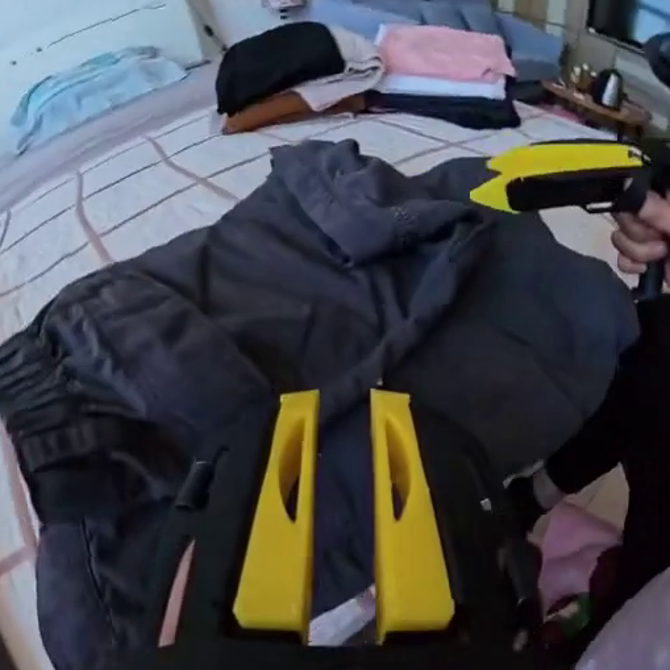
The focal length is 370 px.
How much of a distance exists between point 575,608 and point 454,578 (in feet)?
1.503

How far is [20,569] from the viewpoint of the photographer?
17.9cm

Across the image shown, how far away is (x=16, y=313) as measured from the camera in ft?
1.267

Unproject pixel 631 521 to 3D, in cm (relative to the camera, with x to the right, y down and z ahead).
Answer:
(37.8, 21.4, 33.4)

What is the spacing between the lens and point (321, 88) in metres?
0.685

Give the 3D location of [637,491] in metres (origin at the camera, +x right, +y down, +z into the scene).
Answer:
(0.388, 0.178, 0.345)

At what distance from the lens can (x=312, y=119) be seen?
2.423ft

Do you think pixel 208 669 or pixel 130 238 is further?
pixel 130 238

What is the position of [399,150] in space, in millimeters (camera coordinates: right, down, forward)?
(109, -316, 593)

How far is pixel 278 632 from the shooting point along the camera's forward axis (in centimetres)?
5.2

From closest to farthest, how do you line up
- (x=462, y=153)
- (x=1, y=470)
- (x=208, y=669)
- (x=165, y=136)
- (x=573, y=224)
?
1. (x=208, y=669)
2. (x=1, y=470)
3. (x=573, y=224)
4. (x=462, y=153)
5. (x=165, y=136)

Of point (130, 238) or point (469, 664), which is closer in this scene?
point (469, 664)

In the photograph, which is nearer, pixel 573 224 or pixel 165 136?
pixel 573 224

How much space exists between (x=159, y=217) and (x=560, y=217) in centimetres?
56.1

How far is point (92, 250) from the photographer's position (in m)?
0.460

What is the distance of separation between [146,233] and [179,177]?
185 millimetres

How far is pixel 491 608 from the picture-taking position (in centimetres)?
5.3

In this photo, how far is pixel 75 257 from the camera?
0.456 metres

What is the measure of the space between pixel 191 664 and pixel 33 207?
946mm

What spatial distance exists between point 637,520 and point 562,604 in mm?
142

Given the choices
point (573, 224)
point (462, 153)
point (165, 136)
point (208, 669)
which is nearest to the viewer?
point (208, 669)

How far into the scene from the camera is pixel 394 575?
0.061 meters

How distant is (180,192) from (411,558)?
610 millimetres
